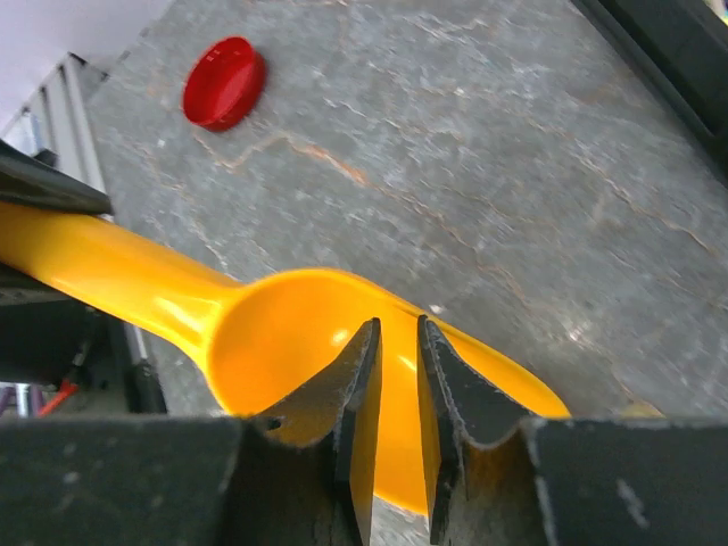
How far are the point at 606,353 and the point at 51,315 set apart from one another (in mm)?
301

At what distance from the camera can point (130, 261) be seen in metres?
0.149

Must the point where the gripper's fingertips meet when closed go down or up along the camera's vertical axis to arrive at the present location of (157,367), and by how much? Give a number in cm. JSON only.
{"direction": "down", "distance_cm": 3.9}

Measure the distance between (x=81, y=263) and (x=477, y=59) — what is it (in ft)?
0.621

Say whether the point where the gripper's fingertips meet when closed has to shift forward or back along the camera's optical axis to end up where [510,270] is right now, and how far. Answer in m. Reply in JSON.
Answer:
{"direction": "forward", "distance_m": 0.046}

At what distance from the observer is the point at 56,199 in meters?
0.145

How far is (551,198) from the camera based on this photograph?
0.194m

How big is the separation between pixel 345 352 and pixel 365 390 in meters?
0.020

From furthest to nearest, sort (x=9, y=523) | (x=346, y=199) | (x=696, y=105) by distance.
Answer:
(x=346, y=199) > (x=696, y=105) > (x=9, y=523)

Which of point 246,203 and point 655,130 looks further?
point 246,203

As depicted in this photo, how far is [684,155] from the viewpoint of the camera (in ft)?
0.560

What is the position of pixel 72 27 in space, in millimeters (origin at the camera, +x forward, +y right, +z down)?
(482, -273, -230)

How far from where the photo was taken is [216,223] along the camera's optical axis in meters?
0.306

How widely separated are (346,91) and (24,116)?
1.332 feet

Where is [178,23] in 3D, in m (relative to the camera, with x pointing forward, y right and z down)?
(0.404, -0.148, -0.200)

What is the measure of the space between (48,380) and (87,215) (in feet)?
0.670

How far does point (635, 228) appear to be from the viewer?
0.569 feet

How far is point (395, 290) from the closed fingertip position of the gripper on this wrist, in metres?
0.074

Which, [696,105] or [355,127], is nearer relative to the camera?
[696,105]

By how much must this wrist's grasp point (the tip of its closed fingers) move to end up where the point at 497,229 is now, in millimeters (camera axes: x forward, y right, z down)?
(55, 46, -36)

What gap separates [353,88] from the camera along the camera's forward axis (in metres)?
0.274

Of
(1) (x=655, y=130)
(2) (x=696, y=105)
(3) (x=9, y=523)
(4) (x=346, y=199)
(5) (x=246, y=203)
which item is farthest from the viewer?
(5) (x=246, y=203)

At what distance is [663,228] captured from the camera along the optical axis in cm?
16.8

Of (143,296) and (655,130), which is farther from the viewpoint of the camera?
(655,130)

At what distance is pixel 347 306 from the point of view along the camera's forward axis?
15.0 cm

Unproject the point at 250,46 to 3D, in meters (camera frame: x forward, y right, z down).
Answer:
(0.320, -0.072, -0.145)

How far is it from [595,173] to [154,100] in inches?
13.23
